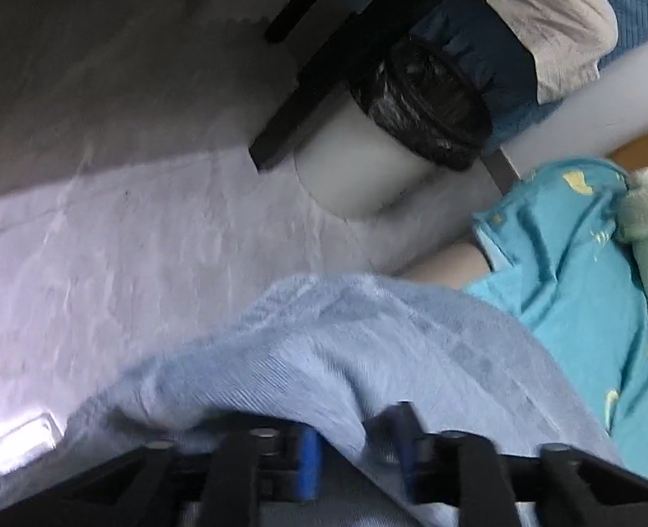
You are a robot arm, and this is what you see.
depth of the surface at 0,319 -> 43.6 cm
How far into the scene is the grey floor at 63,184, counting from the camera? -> 54.2 cm
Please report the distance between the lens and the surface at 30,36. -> 58.6 cm
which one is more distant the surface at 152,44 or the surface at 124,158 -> the surface at 152,44
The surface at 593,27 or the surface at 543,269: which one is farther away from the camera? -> the surface at 593,27
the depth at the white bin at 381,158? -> 66.3 cm
